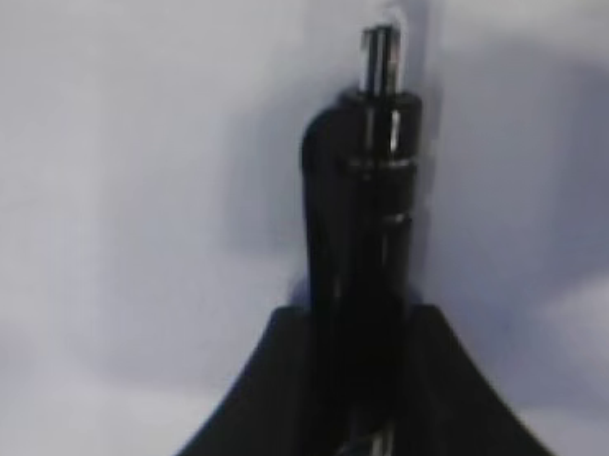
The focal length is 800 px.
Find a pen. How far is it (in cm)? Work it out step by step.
Pixel: (361, 143)
Edges: (311, 299), (406, 306)
Span in pixels = √((406 − 311)² + (306 − 299)²) = 95 px
Actual span ≈ 1.3 cm
Distance = focal length × actual span ÷ span in pixels = 800 × 1.3 ÷ 95 = 10.9 cm
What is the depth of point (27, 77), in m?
0.116
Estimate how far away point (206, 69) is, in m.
0.113
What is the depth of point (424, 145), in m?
0.113
